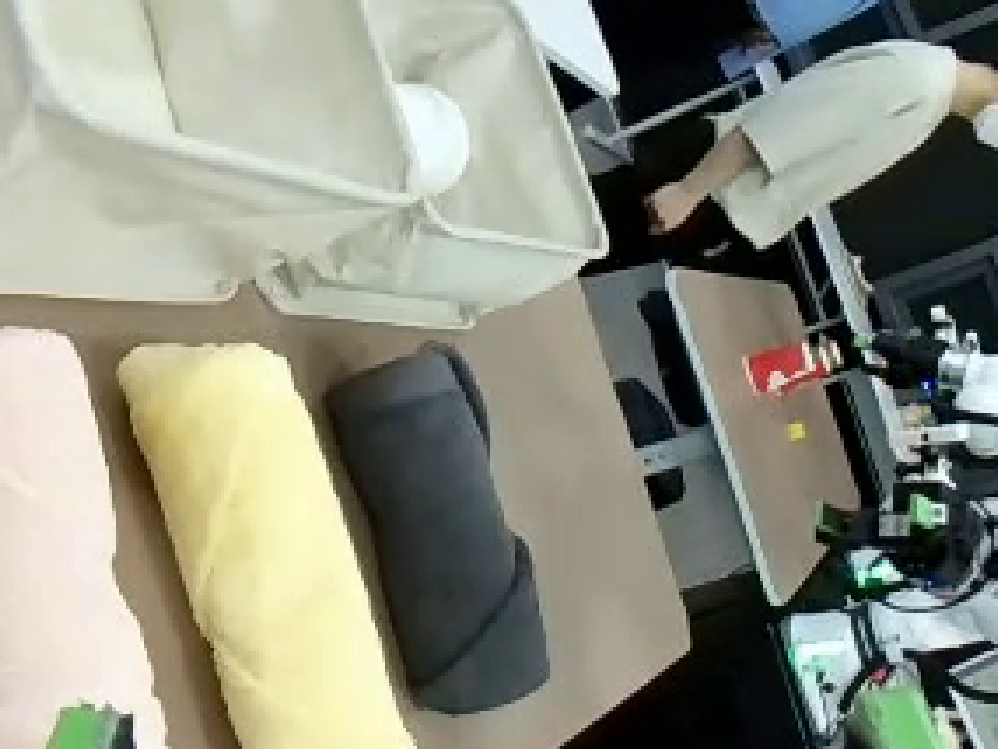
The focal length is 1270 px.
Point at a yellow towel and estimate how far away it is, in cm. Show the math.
Location: (225, 435)
Opposite edges: (191, 595), (351, 543)
Size in pixels = sqrt((351 - 191)^2 + (595 - 543)^2) = 168 px
Real size: about 7.7 cm
Depth = focal length * real size / size in pixels = 1270 * 7.7 / 168 = 58.2 cm
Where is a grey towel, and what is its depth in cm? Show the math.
Location: (404, 418)
Opposite edges: (392, 362), (494, 704)
Size in pixels = sqrt((494 - 392)^2 + (704 - 362)^2) = 357 px
Real size: about 20.3 cm
Depth = focal length * real size / size in pixels = 1270 * 20.3 / 357 = 72.2 cm
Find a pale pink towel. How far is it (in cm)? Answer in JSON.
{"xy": [33, 628], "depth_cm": 41.0}
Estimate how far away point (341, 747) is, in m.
0.537
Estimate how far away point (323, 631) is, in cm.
55.1
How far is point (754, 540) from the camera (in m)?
1.996
